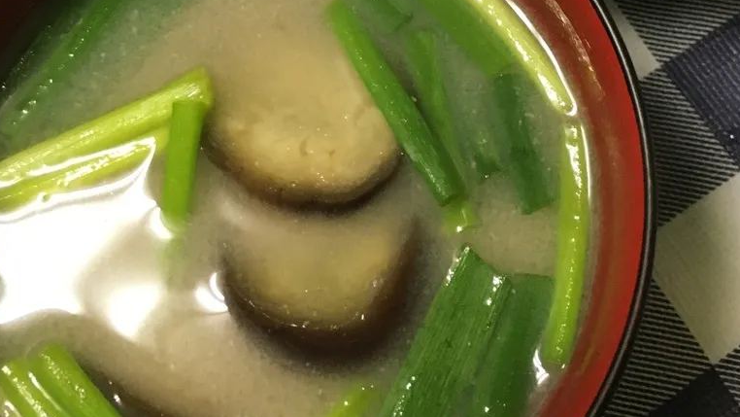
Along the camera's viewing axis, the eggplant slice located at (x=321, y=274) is 10 in out.
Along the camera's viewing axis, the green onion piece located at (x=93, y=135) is 10 in out.
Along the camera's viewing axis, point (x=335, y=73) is 10 in out.
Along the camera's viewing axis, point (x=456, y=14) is 11 in out.
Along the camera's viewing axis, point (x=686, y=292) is 11 in out.
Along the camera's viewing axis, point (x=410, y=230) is 10 in out.
